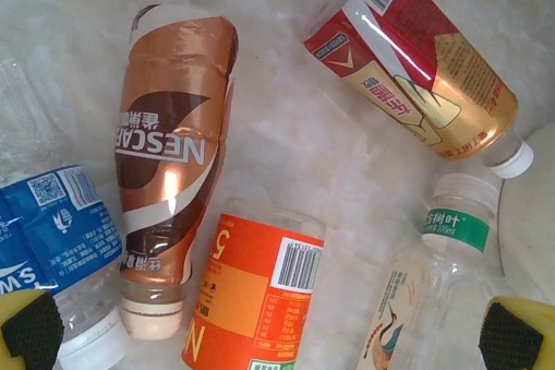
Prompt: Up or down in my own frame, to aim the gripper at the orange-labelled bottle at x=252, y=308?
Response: down

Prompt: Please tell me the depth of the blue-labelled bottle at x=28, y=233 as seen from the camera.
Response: 16.9 centimetres

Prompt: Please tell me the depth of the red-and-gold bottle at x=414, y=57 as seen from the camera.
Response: 25.5 centimetres

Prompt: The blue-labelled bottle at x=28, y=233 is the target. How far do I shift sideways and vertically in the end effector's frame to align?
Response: left by 9.5 centimetres; down by 2.9 centimetres

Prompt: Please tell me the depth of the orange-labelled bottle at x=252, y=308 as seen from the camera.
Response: 20.0 centimetres

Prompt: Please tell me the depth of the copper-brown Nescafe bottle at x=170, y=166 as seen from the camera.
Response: 20.1 centimetres

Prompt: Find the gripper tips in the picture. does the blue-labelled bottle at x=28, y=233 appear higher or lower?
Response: higher

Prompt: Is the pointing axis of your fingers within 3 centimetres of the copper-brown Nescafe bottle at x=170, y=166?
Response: no

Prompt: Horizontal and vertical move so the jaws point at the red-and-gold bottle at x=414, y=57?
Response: right by 8.6 centimetres; up by 1.4 centimetres

